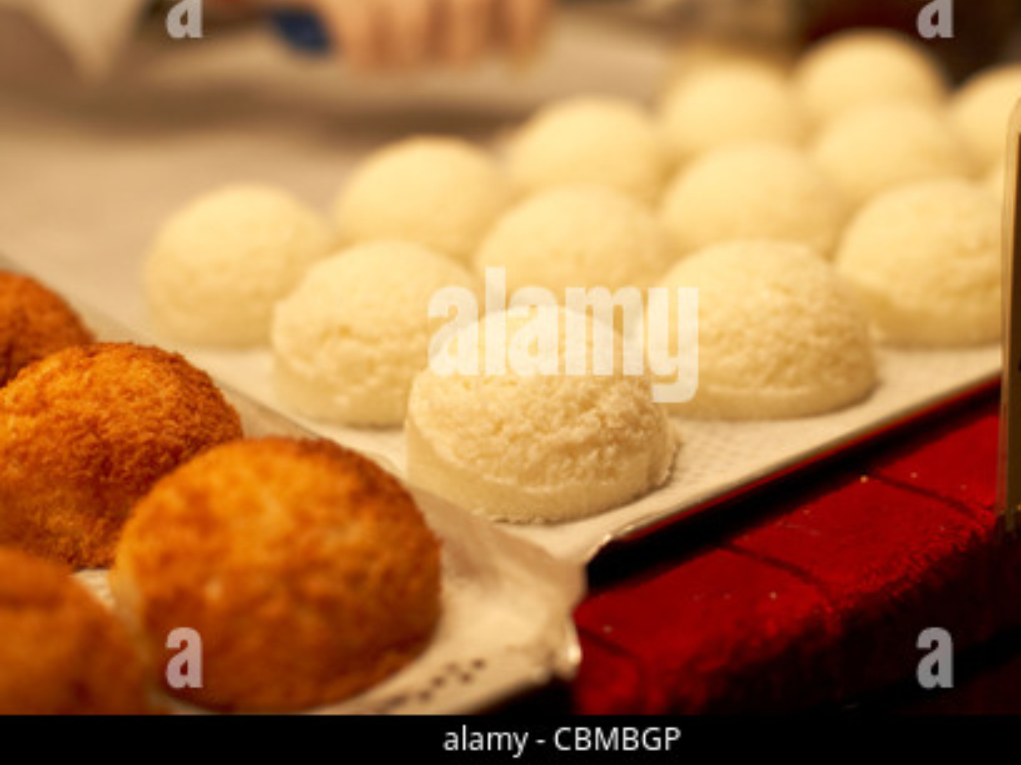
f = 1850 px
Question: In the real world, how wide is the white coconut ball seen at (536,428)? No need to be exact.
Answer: The width of the white coconut ball seen at (536,428) is 72 millimetres.

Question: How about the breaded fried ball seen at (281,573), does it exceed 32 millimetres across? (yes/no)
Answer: yes

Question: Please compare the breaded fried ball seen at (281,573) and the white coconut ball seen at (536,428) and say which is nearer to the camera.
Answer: Out of the breaded fried ball seen at (281,573) and the white coconut ball seen at (536,428), closest to the camera is the breaded fried ball.

